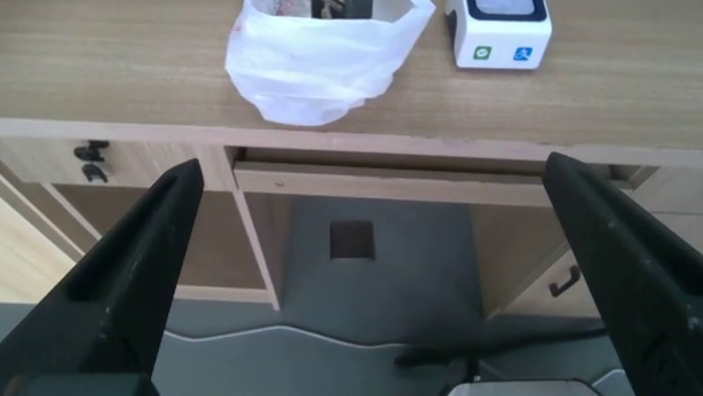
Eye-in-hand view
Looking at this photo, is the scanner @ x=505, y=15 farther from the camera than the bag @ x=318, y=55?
yes
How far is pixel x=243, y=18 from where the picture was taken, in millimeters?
369 mm
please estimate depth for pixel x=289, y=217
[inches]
45 in
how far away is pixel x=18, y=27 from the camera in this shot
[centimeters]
50 cm
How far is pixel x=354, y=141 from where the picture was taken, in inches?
18 in
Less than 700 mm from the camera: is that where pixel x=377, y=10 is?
yes
